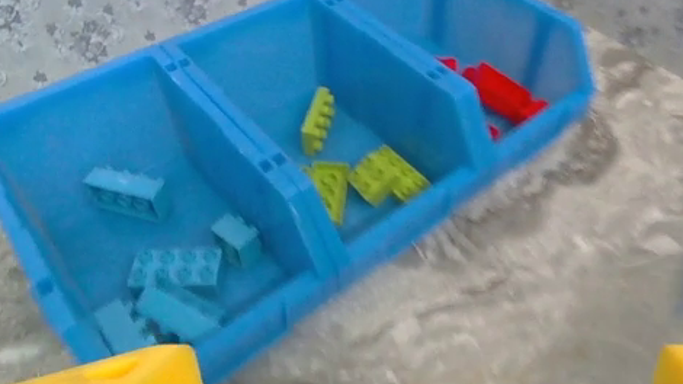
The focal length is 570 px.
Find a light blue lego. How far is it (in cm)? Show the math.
Pixel: (140, 197)
Opposite edges: (85, 183), (170, 203)
Apparent size = sqrt((170 - 85)**2 + (203 - 183)**2) = 87 px
Physical size ~ 6.7 cm
Distance = focal length * physical size / apparent size = 570 * 6.7 / 87 = 43.9 cm
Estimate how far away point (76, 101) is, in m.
0.43
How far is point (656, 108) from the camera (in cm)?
61.4
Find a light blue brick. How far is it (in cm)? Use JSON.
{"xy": [127, 332], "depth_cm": 37.3}
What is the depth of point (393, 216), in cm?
42.6
